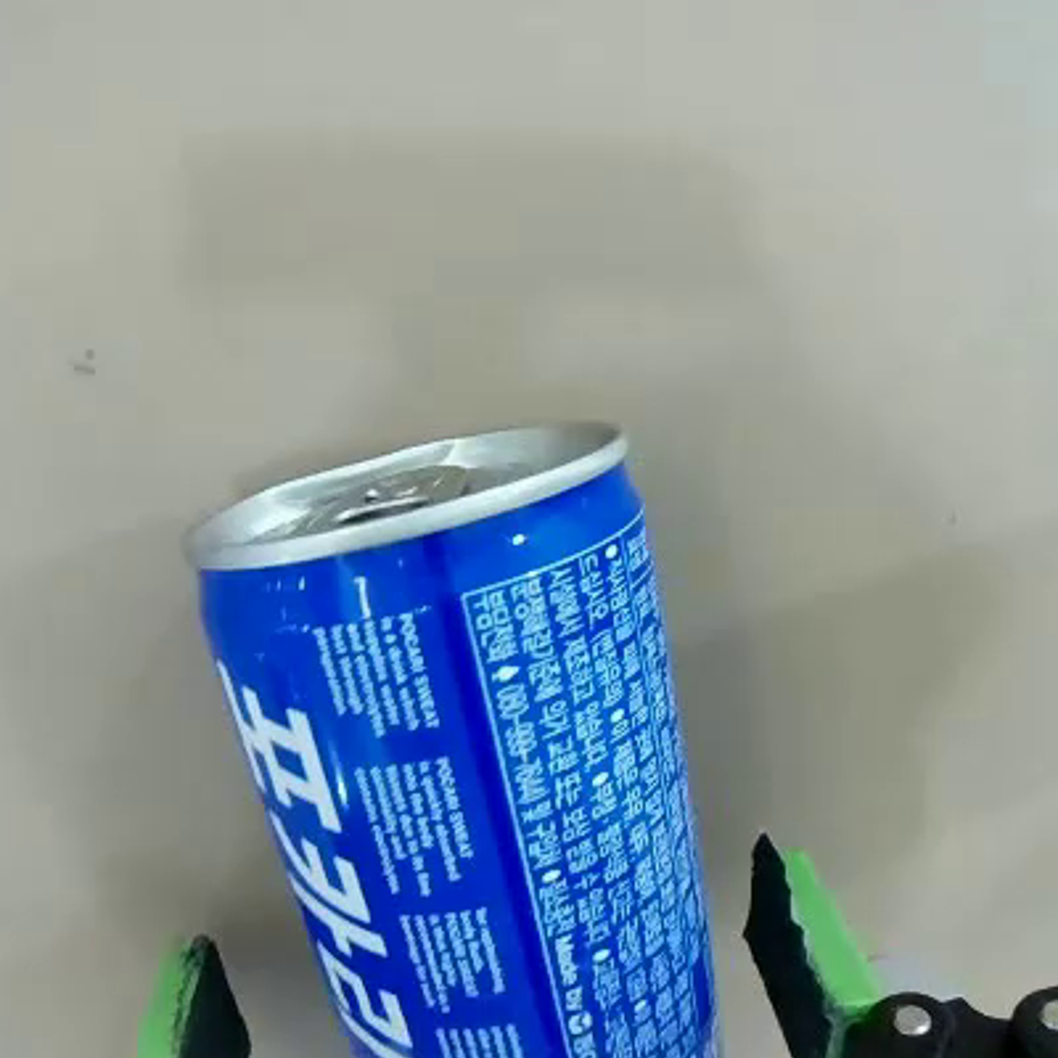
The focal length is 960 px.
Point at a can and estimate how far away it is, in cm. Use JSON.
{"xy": [437, 614], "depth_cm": 8.5}
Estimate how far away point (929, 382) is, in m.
0.132
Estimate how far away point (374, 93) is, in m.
0.115
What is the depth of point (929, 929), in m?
0.163
